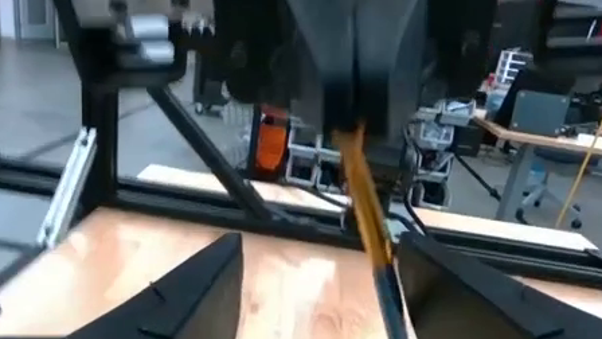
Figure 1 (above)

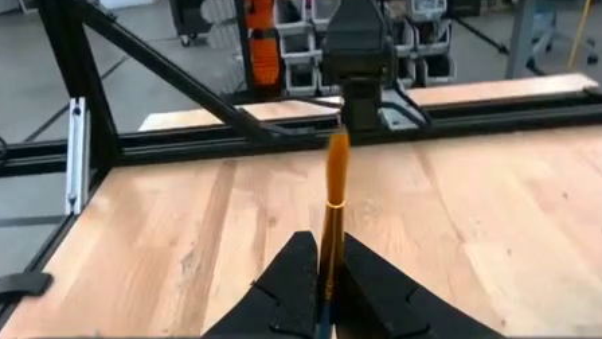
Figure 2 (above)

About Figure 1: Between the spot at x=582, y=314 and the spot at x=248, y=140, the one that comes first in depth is the spot at x=582, y=314.
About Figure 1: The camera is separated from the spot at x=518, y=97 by 7 ft.
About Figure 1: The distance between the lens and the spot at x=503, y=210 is 9 ft.
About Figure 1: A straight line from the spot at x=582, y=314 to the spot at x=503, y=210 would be 9 ft long.
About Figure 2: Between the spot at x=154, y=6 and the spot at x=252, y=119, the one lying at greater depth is the spot at x=154, y=6.
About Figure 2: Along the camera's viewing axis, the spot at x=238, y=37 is 9 ft out.
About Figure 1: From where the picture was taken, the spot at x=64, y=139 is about 10 ft away.
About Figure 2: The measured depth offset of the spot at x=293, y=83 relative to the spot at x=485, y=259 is 6 ft.
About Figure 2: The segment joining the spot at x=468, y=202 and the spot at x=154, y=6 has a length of 18 ft.
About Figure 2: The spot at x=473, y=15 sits 13 ft from the camera.
